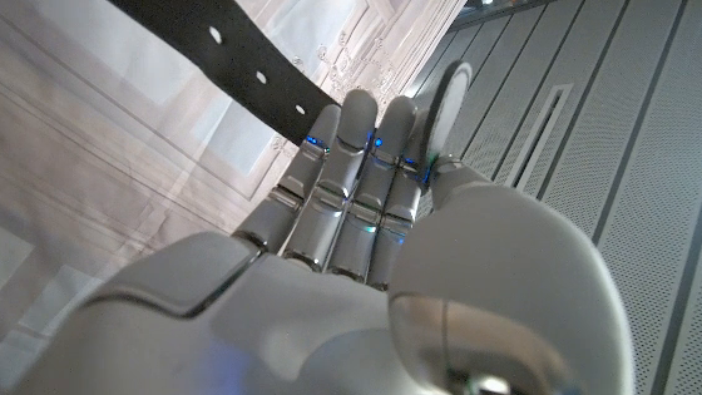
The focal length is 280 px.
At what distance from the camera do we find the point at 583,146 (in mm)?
1089

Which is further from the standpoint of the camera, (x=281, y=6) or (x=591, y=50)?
(x=591, y=50)

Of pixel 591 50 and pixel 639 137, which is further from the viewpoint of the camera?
pixel 591 50

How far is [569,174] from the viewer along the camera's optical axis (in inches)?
41.28

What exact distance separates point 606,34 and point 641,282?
3.903 feet

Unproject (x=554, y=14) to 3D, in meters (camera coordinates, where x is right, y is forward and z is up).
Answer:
(1.199, 1.678, 0.990)

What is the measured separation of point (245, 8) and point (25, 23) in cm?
21.0

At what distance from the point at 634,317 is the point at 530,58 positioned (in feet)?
4.40

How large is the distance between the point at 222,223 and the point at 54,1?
0.25 m

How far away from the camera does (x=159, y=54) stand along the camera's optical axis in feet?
1.05

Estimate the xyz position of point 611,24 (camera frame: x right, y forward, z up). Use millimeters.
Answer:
(1262, 1379, 772)

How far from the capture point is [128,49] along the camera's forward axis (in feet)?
0.99

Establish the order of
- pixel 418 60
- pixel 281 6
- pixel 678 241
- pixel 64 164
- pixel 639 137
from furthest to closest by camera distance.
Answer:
pixel 639 137 → pixel 678 241 → pixel 418 60 → pixel 281 6 → pixel 64 164

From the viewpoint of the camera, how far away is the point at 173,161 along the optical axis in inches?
13.60

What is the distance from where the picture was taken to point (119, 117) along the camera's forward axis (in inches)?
12.09

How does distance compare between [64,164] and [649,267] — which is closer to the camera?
[64,164]

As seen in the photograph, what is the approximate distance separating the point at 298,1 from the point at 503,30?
1.96 metres

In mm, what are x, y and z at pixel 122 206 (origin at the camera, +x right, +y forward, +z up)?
(-263, 324, -10)

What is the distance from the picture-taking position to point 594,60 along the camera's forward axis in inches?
51.32

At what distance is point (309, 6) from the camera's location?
0.44 meters

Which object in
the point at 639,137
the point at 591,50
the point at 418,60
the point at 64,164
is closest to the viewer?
the point at 64,164

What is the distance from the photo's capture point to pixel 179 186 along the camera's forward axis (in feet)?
1.16

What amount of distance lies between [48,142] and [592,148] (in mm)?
1453
